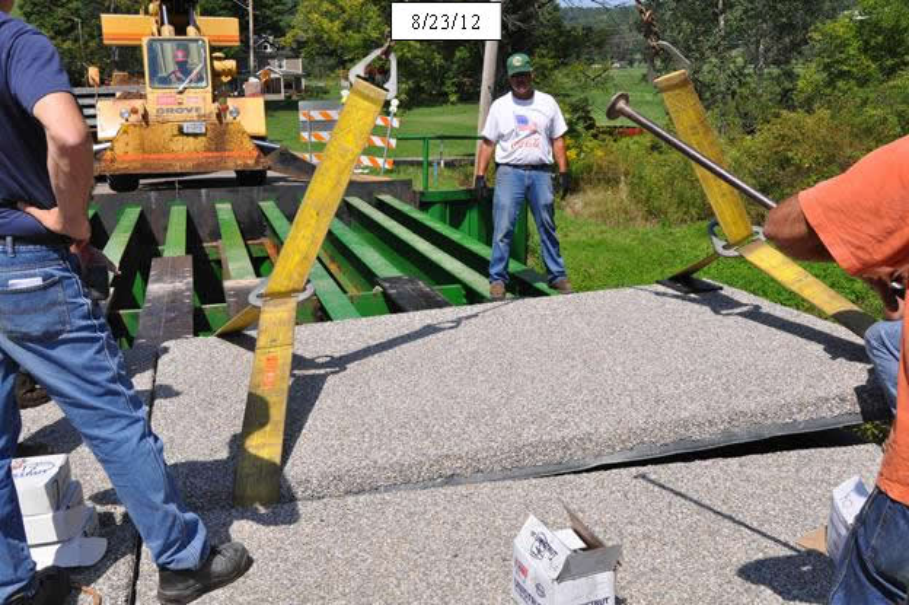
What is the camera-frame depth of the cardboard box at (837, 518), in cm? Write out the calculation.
Edge pixels: (863, 478), (817, 551)
Physical span across the line of sight ~ 26.3 cm
Span in pixels = sqrt((863 - 817)**2 + (551 - 478)**2) = 86 px
Focal length ~ 860 px
Depth = focal length * physical span / span in pixels = 860 * 26.3 / 86 = 263.0 cm
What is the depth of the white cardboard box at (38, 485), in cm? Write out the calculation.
Edge pixels: (40, 455), (40, 514)
Physical span across the line of sight ~ 19.1 cm
Span in pixels = 514 - 455 = 59 px
Depth = focal length * physical span / span in pixels = 860 * 19.1 / 59 = 278.4 cm
